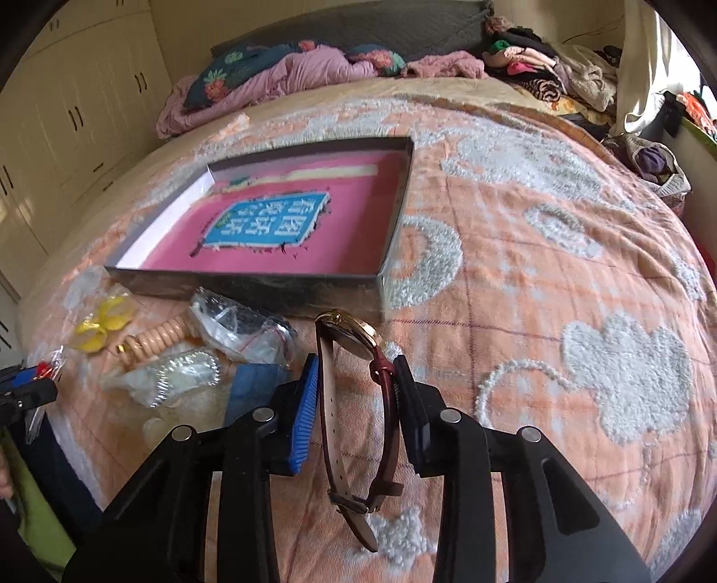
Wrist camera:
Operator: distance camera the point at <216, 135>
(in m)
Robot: approx. 0.604 meters
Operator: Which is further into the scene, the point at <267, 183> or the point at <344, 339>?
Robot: the point at <267, 183>
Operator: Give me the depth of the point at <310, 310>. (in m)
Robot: approx. 0.162 meters
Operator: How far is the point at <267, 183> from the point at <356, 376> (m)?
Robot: approx. 0.274 meters
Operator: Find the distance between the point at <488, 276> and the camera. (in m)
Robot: approx. 0.161 meters
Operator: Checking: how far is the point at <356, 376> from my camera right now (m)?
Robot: approx. 0.144 meters
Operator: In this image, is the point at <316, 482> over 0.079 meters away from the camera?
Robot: yes
